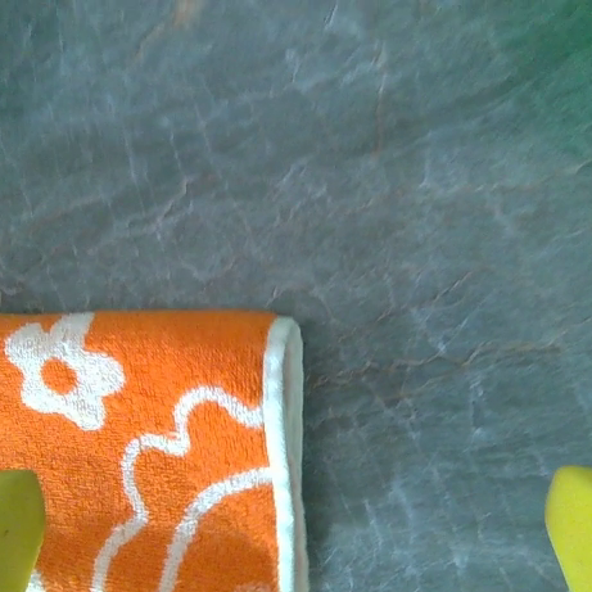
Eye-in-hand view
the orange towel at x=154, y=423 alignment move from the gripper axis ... left: 51 millimetres, down: 47 millimetres
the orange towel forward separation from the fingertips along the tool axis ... 78 millimetres
